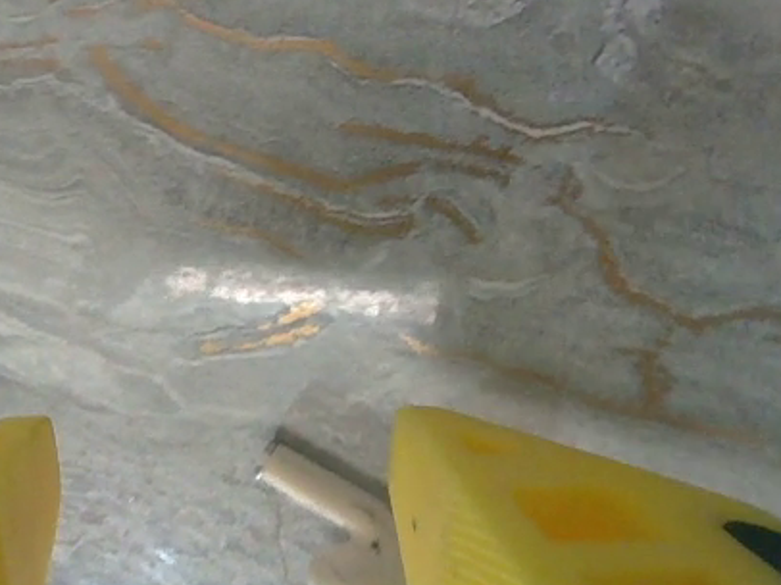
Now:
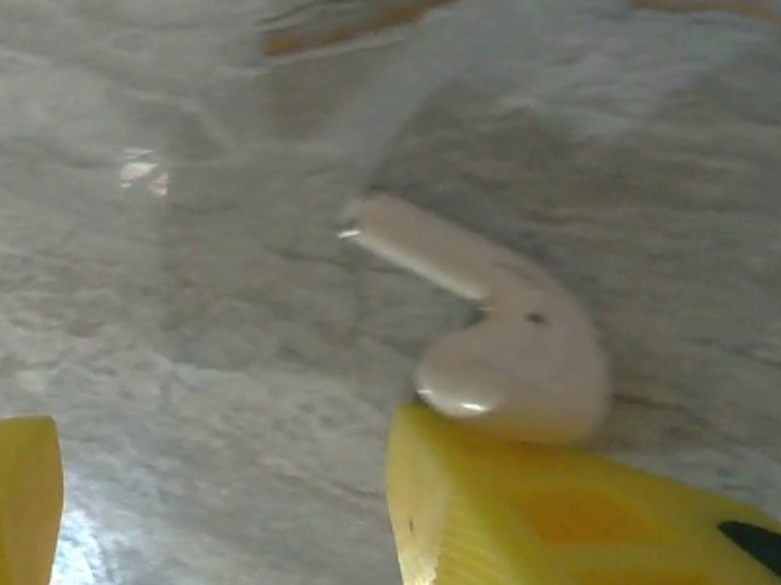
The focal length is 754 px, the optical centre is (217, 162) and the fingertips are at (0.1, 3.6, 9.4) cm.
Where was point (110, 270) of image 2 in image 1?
[110, 479]
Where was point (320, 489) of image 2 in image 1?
out of view
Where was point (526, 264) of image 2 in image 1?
[374, 504]
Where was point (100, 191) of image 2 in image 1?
[101, 426]
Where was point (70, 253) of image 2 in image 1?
[82, 465]
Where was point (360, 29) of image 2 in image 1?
[258, 345]
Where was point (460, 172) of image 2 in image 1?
[330, 437]
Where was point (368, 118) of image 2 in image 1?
[268, 398]
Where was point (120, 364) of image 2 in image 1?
[120, 546]
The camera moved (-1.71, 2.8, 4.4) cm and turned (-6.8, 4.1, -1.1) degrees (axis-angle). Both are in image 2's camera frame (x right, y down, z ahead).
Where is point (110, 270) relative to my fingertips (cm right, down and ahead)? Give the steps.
In image 1: (110, 479)
Lens distortion: small
With the camera's turn undone = (110, 479) rotated by (6.8, -4.1, 1.1) degrees = (55, 379)
Shift in y = 379 - 270 = 109 px
Pixels from centre = 379 - 162 = 217 px
Depth = (focal length * move down - pixels from centre * move ahead) / shift = (754 * 2.8 - 217 * 4.4) / 109 = (2111.2 - 954.8) / 109 = 1156.4 / 109 = 10.6 cm
Right of the camera = (x - centre x) * depth / focal length = (110 - 217) * 10.6 / 754 = -1.5 cm
Down from the camera = (y - centre y) * depth / focal length = (270 - 162) * 10.6 / 754 = 1.5 cm
From the fingertips = (right, down, depth) - fingertips = (-1.5, 1.5, 10.6) - (0.1, 3.6, 9.4) = (-1.6, -2.1, 1.2) cm
Between the fingers? no
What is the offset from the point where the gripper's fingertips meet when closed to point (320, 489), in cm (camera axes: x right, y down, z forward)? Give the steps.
In image 1: out of view, so can't triangulate
Depth by eye: about 10.4 cm
Right of the camera = (x - centre x) * depth / focal length = (320 - 217) * 10.4 / 754 = 1.4 cm
Down from the camera = (y - centre y) * depth / focal length = (489 - 162) * 10.4 / 754 = 4.5 cm
From the fingertips = (right, down, depth) - fingertips = (1.4, 4.5, 10.4) - (0.1, 3.6, 9.4) = (1.3, 0.9, 1.0) cm
Between the fingers? maybe
